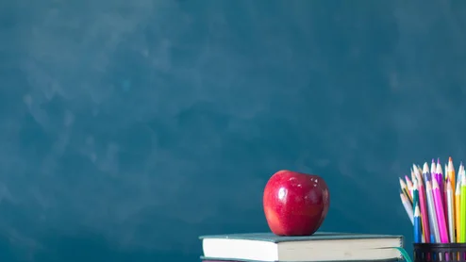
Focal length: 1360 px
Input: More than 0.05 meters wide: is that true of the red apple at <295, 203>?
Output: Yes
